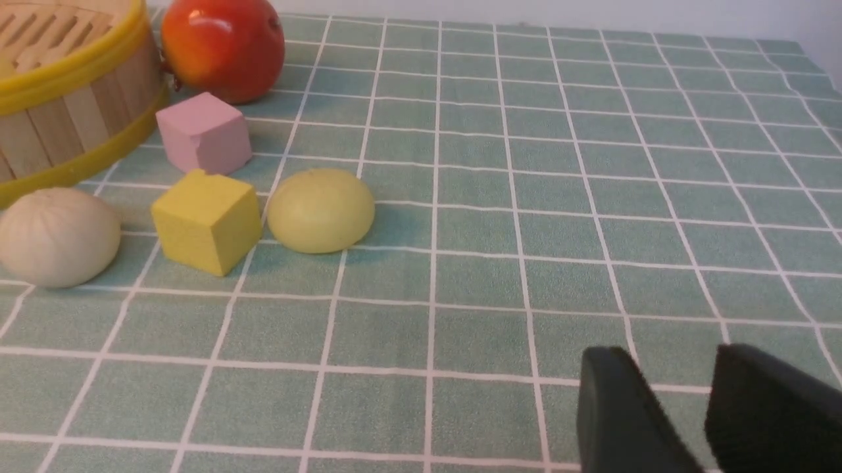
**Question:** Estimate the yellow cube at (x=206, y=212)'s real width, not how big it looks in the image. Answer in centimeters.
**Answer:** Around 5.4 centimeters.

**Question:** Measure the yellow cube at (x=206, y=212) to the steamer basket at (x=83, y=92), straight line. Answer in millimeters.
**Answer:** Around 120 millimeters.

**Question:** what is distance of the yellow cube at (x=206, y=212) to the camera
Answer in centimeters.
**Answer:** Around 28.7 centimeters.

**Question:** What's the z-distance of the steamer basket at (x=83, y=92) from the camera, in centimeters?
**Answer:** Around 33.3 centimeters.

